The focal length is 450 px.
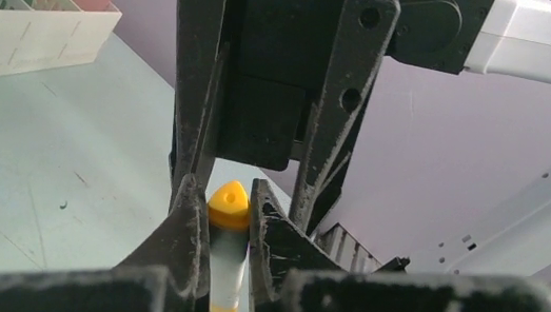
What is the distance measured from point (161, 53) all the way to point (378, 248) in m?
0.51

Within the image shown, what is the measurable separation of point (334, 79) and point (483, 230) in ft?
1.03

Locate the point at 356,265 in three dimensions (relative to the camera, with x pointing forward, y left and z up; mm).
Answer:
(744, -128, -174)

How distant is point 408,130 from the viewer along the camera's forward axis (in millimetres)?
727

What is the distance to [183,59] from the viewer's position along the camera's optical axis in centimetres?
18.0

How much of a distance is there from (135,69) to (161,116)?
0.352ft

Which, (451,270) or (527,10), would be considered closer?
(527,10)

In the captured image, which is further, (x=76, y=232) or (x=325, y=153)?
(x=76, y=232)

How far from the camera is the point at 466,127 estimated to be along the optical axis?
2.303ft

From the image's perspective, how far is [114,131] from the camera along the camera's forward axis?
1.823 feet

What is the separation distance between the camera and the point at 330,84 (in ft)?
0.59

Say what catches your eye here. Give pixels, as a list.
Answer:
- marker (228,244)

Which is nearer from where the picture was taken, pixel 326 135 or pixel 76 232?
pixel 326 135

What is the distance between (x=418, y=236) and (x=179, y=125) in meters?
0.68

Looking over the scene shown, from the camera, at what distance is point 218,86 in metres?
0.18

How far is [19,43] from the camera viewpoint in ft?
1.52

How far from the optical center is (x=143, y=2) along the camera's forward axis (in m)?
0.77

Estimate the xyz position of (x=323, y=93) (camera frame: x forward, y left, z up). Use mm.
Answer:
(180, -19, 25)
